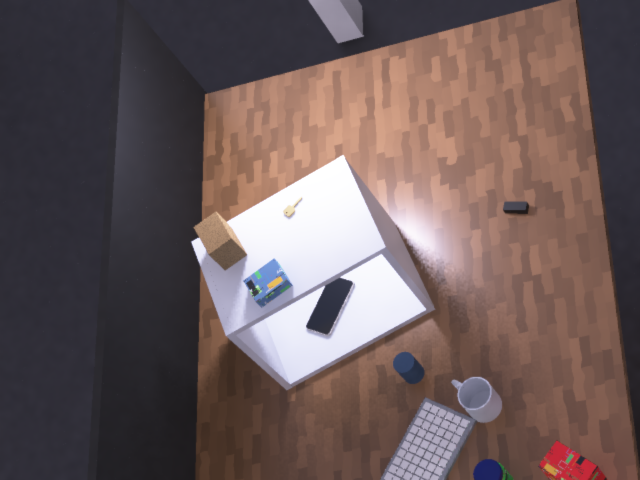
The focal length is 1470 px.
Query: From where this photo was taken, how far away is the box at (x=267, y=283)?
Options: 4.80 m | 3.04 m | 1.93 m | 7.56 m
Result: 3.04 m
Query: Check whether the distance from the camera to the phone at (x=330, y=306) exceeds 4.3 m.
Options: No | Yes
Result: No
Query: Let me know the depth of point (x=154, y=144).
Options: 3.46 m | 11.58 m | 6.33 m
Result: 3.46 m
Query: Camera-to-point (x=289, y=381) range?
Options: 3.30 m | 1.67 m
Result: 3.30 m
